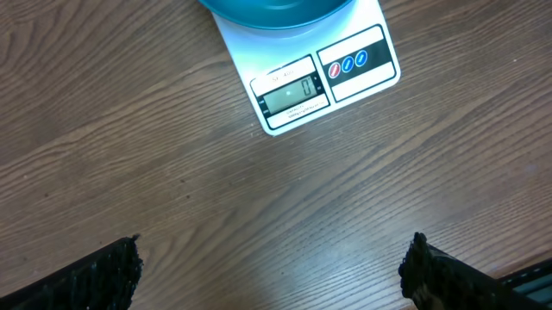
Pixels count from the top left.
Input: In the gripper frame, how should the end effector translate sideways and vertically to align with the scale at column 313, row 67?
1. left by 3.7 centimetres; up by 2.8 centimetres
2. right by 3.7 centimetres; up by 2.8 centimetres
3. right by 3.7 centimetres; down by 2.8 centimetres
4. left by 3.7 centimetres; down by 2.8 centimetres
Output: 2
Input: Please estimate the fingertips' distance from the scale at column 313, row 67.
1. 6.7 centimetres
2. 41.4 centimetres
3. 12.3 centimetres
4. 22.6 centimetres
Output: 4
